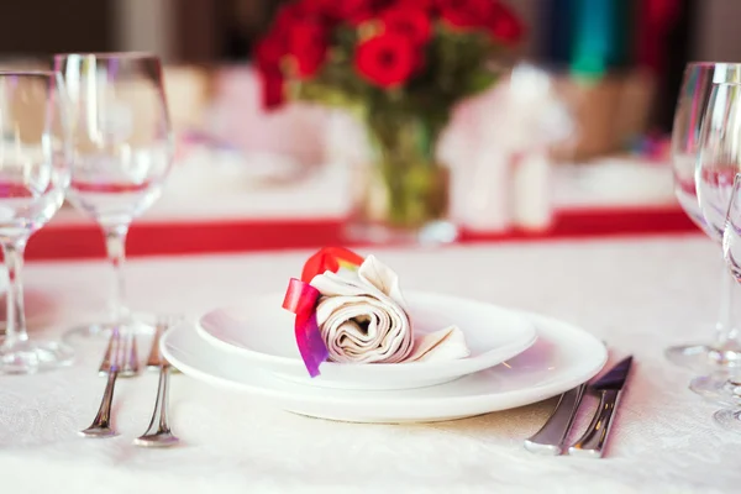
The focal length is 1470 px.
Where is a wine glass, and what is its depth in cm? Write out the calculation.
Pixel: (116, 152)
Opposite edges: (116, 53), (116, 325)
Span in pixels = 325 - 53 = 272 px
Physical span ≈ 20.6 cm
Distance = focal length · physical span / span in pixels = 1470 · 20.6 / 272 = 111.3 cm
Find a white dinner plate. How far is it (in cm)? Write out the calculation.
Pixel: (421, 404)
Opposite edges: (177, 367), (603, 363)
Span in pixels = √((603 - 177)² + (367 - 363)²) = 426 px
Physical span ≈ 25.8 cm
Distance = focal length · physical span / span in pixels = 1470 · 25.8 / 426 = 89.0 cm
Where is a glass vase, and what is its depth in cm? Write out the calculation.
Pixel: (400, 184)
Opposite edges: (399, 115), (401, 241)
Span in pixels = √((401 - 399)² + (241 - 115)²) = 126 px
Physical span ≈ 14.5 cm
Distance = focal length · physical span / span in pixels = 1470 · 14.5 / 126 = 169.2 cm
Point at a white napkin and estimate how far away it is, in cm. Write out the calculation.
Pixel: (376, 320)
Opposite edges: (311, 284), (467, 356)
Span in pixels = √((467 - 311)² + (356 - 284)²) = 172 px
Physical span ≈ 10.3 cm
Distance = focal length · physical span / span in pixels = 1470 · 10.3 / 172 = 88.0 cm
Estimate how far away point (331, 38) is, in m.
1.662
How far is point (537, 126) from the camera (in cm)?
173.2
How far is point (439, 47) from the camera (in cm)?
164.6
